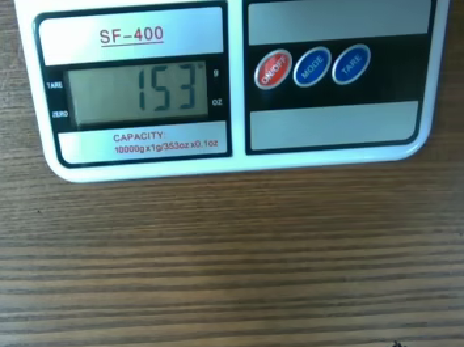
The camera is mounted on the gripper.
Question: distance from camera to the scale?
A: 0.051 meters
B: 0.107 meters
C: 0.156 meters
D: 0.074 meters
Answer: C

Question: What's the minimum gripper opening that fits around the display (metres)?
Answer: 0.020 meters

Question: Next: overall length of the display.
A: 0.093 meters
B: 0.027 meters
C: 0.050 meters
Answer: C

